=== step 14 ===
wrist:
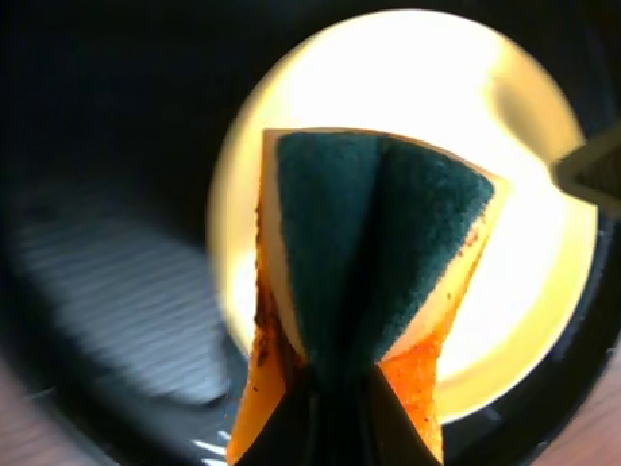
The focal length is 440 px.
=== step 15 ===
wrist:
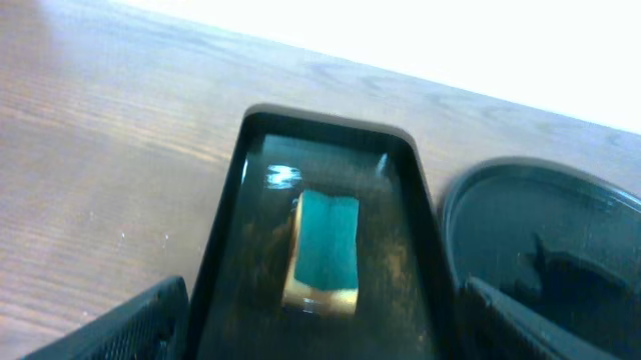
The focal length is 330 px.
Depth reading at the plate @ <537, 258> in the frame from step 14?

24.2 cm

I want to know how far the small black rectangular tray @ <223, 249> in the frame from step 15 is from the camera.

26.5 cm

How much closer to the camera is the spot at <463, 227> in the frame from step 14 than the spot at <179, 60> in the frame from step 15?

36.6 cm

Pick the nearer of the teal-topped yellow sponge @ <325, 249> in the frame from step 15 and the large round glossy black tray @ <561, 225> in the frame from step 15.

the teal-topped yellow sponge

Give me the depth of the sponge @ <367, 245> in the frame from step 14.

8.5 cm

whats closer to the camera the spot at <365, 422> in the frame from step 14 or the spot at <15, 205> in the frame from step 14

the spot at <365, 422> in the frame from step 14

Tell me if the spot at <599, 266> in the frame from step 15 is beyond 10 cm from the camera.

yep

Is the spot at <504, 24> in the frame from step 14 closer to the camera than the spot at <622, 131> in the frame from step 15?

yep

